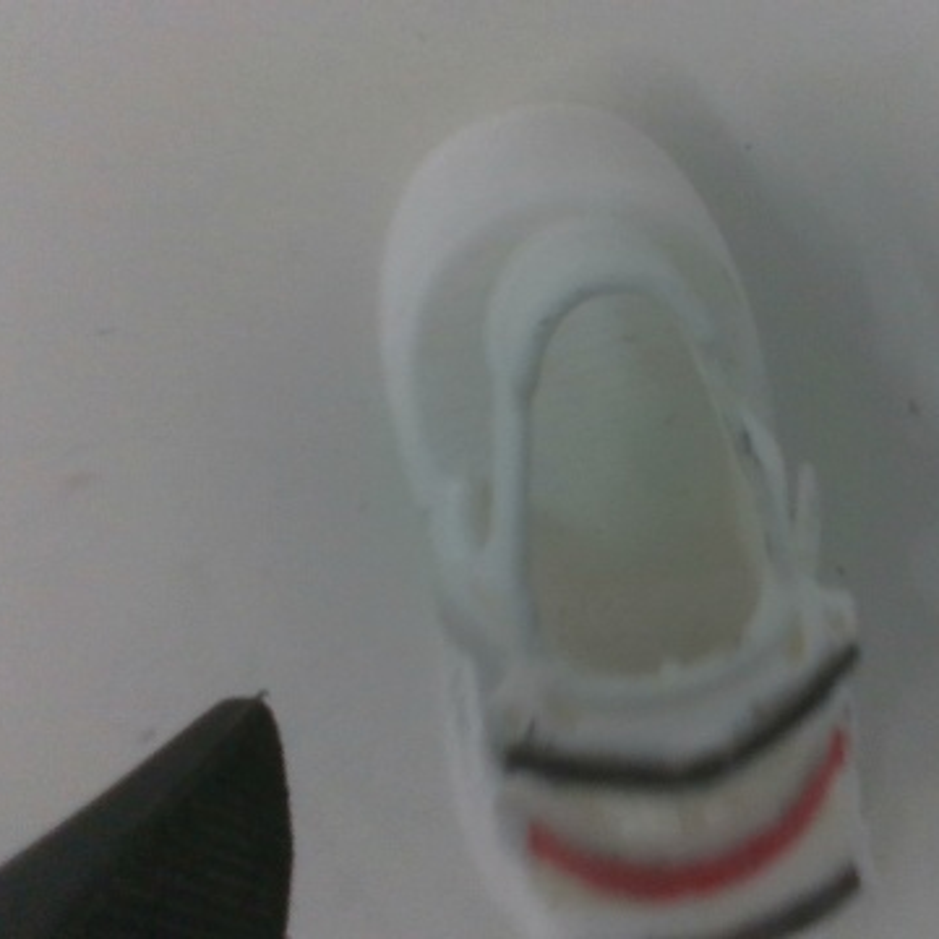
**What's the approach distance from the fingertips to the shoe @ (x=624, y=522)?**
The axial distance from the jaws to the shoe @ (x=624, y=522) is 4.9 centimeters.

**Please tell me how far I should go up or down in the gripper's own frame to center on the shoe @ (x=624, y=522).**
In tool coordinates, the vertical delta from the gripper's pointing axis to the shoe @ (x=624, y=522) is 0.4 centimeters up.

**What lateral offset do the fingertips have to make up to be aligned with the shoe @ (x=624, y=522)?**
Measured left/right from the fingertips, the shoe @ (x=624, y=522) sits 0.3 centimeters to the left.

